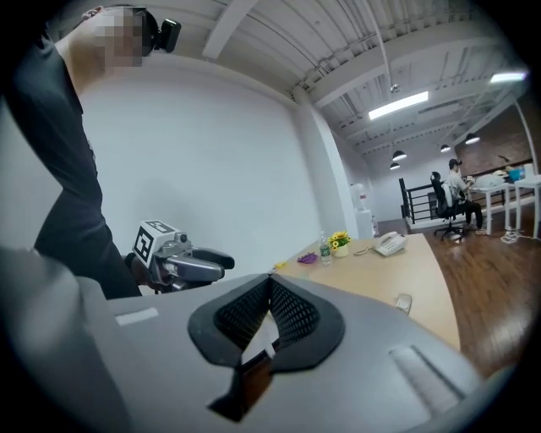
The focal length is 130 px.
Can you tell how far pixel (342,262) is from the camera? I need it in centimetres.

Pixel (342,262) sits about 74 centimetres away.

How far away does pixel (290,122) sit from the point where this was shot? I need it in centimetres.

About 147 centimetres.

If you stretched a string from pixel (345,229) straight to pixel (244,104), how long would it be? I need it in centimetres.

About 177 centimetres apart.

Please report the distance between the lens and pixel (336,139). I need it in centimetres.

281 centimetres, roughly.

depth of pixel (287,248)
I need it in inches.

Depth: 43 inches.

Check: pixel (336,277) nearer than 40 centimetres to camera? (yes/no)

no

